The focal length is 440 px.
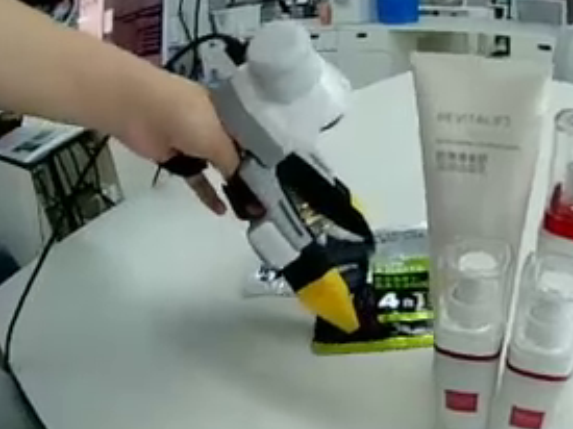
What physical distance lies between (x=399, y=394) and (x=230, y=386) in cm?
11.1

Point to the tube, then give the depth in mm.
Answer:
(480, 178), 175 mm

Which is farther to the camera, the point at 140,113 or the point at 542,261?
the point at 140,113

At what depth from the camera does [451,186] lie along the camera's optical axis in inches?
7.24

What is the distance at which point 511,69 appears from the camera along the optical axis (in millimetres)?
154

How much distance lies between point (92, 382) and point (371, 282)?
23.7 cm

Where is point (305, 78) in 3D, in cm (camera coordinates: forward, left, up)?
(24.9, -0.8, 8.0)

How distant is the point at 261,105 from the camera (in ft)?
0.851

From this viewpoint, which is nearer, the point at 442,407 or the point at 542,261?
the point at 542,261

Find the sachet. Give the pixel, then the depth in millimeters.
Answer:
(392, 313), 299 millimeters

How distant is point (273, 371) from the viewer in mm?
278

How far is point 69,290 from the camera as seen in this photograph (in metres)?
0.424

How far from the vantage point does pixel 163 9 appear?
22.70 inches

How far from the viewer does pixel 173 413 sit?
0.260 meters

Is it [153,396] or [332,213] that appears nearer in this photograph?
[153,396]

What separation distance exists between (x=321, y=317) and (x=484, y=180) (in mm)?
174

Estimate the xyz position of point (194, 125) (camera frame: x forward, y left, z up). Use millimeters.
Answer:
(270, 60, 55)

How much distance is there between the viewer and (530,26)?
2.352 m

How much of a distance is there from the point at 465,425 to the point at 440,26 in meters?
2.690
